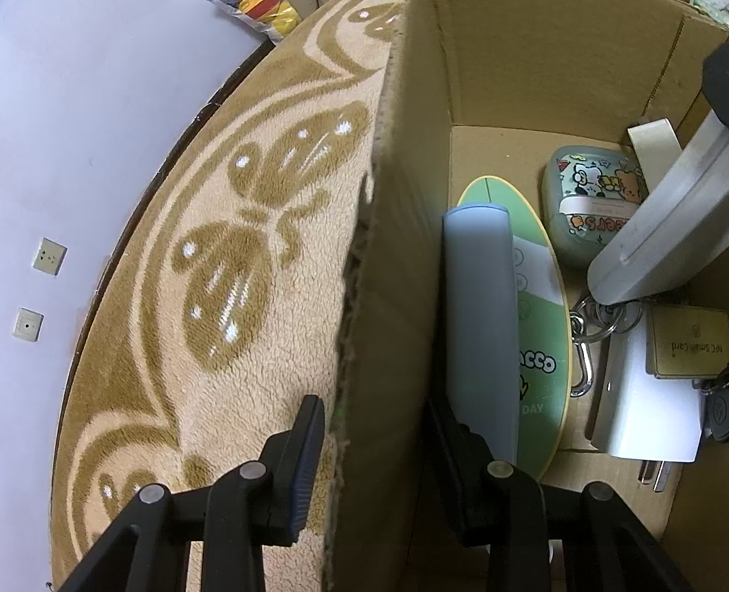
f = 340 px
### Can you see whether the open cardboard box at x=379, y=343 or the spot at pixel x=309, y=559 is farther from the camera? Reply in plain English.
The spot at pixel x=309, y=559 is the more distant one.

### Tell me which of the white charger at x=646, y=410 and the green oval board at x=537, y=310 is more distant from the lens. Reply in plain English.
The green oval board, by depth.

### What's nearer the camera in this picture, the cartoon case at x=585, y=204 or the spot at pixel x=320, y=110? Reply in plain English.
Pretty sure it's the cartoon case at x=585, y=204.

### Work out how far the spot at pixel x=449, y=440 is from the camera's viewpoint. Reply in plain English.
Close to 8.7 centimetres.

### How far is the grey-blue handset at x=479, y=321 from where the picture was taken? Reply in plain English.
It's about 11.6 centimetres away.

